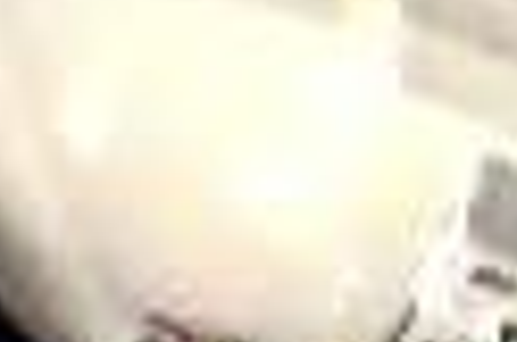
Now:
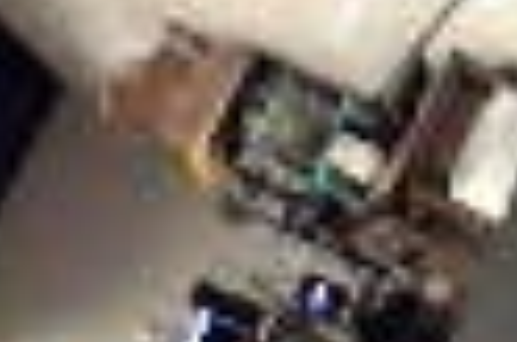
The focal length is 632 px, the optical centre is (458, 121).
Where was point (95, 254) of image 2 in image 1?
out of view
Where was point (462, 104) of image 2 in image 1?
out of view
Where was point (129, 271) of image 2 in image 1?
out of view
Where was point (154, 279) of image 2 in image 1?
out of view
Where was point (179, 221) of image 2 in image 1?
out of view
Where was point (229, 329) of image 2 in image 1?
out of view
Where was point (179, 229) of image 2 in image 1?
out of view
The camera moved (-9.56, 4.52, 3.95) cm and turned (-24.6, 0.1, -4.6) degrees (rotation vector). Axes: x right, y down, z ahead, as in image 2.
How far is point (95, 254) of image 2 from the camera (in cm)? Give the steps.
Match in image 1: out of view, so can't triangulate
Estimated depth ≈ 554.8 cm
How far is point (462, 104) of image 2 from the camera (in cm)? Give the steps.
Match in image 1: out of view, so can't triangulate
Estimated depth ≈ 168.8 cm
